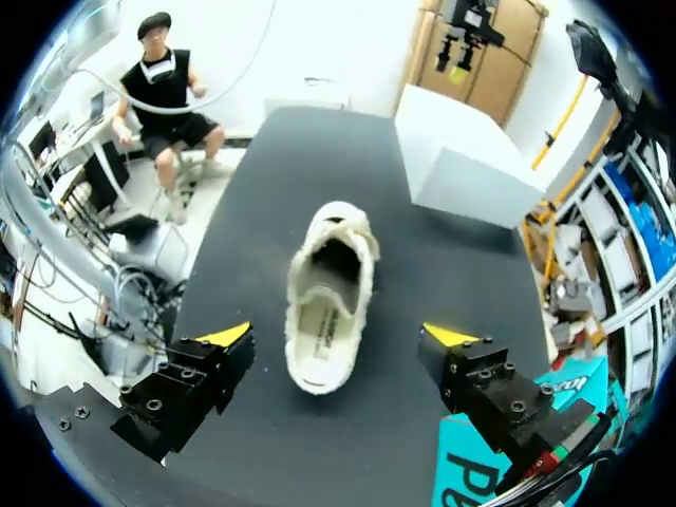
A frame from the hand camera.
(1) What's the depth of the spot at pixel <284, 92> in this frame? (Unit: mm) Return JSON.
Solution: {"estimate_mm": 1002}
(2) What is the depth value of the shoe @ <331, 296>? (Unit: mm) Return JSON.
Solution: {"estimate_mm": 227}
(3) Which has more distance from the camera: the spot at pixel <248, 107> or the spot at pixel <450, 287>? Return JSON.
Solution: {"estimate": "spot at pixel <248, 107>"}
